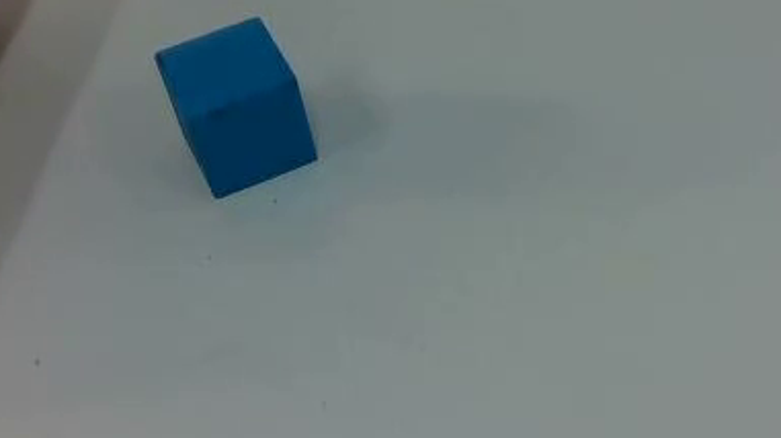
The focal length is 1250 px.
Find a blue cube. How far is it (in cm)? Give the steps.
Position in the image: (230, 80)
Edges: (211, 33), (267, 178)
Apparent span = √((267 − 211)² + (178 − 33)²) = 155 px
True span ≈ 6.7 cm
Distance = focal length × true span / apparent span = 1250 × 6.7 / 155 = 54.0 cm
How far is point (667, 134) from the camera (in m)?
0.56
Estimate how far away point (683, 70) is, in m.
0.58
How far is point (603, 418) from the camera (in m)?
0.46
